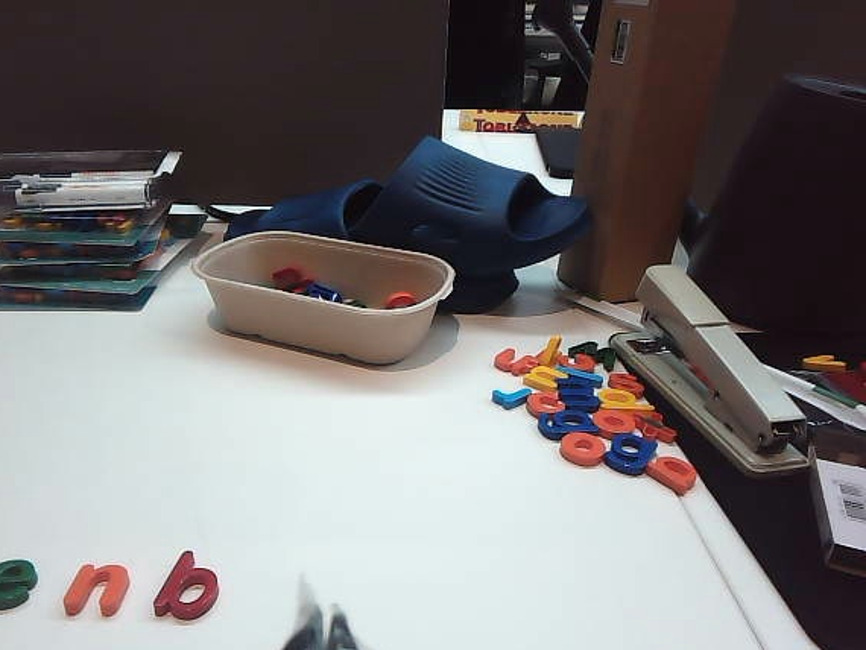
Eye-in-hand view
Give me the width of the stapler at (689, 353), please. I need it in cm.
About 5.1 cm.
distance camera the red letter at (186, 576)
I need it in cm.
I'd estimate 30.0 cm.
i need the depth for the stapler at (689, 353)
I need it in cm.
It's roughly 42.3 cm from the lens.
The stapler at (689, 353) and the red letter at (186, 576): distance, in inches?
That's roughly 12.3 in.
